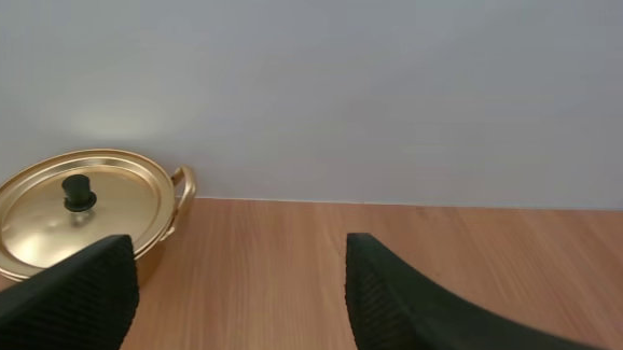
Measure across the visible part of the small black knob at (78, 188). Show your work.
True span: about 3.4 cm
Endpoints: (76, 174), (82, 210)
Apparent span = sqrt((82 - 76)^2 + (210 - 174)^2) = 36 px
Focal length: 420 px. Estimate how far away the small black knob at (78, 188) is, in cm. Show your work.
Distance = focal length * true span / apparent span = 420 * 3.4 / 36 = 39.7 cm
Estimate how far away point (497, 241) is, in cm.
48.9
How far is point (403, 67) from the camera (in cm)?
41.8
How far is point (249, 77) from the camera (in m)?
0.420
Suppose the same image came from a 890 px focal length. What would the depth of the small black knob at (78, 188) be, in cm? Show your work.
Distance = focal length * true span / apparent span = 890 * 3.4 / 36 = 84.1 cm
